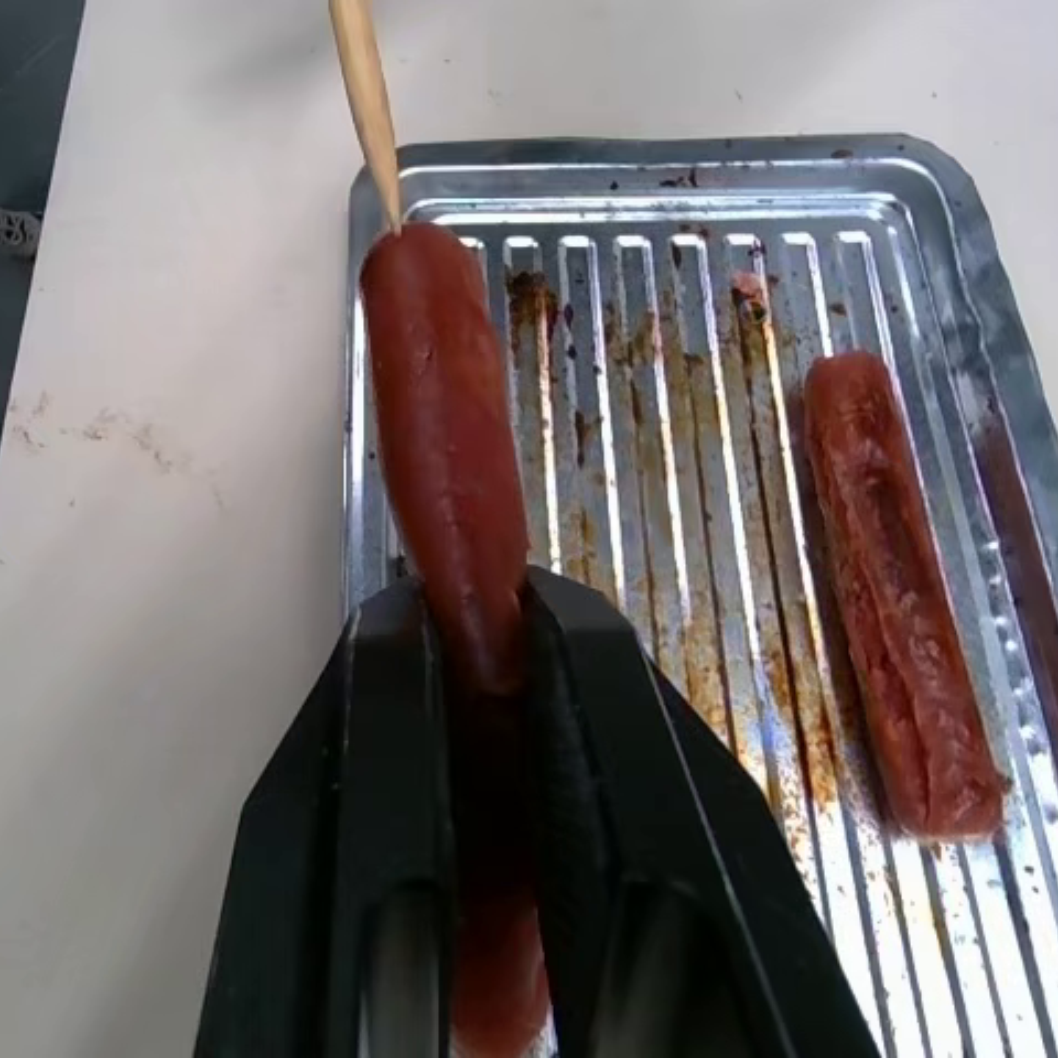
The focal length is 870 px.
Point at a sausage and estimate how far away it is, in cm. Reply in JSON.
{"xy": [944, 783], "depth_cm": 15.0}
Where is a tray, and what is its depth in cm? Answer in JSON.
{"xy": [671, 281], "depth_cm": 19.8}
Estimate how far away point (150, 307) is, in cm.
20.3
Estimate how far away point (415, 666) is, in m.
0.07
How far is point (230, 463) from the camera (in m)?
0.19
